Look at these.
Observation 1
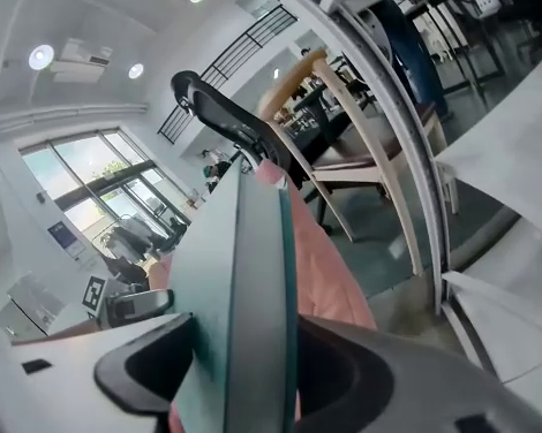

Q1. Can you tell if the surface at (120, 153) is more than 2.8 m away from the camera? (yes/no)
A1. Yes.

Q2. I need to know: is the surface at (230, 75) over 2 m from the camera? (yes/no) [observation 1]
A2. Yes.

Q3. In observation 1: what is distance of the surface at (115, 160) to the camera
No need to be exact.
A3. Approximately 3.7 m.

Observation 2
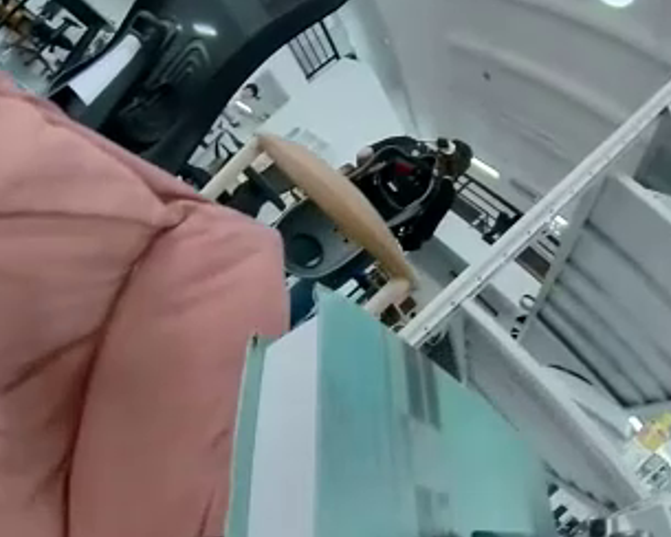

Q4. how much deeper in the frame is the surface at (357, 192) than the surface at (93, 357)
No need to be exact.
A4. Approximately 0.3 m.

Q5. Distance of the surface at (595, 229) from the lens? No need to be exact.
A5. Approximately 0.7 m.

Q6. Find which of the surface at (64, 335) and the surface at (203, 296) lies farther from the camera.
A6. The surface at (203, 296).

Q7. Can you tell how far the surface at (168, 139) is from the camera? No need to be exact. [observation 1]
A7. Approximately 5.7 m.

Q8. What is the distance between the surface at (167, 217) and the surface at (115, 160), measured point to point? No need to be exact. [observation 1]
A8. Approximately 2.6 m.

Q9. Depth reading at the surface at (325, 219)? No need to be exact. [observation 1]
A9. Approximately 1.1 m.

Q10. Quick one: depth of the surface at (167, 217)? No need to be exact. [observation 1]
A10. Approximately 3.5 m.

